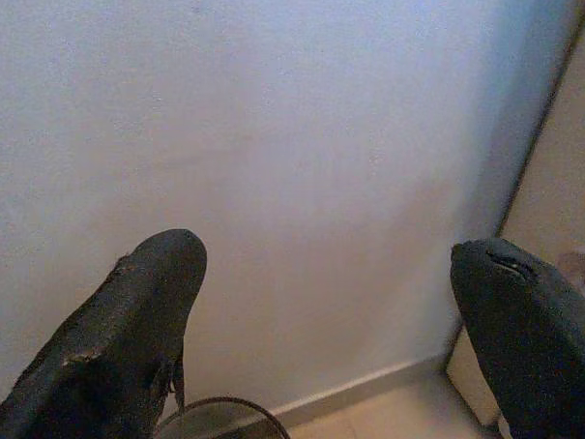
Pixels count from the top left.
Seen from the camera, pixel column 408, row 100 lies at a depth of 42.2 centimeters.
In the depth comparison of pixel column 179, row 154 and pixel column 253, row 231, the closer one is pixel column 179, row 154.
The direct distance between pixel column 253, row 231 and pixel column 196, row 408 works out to 38.9 centimeters.
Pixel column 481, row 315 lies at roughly 8.7 centimeters from the camera.
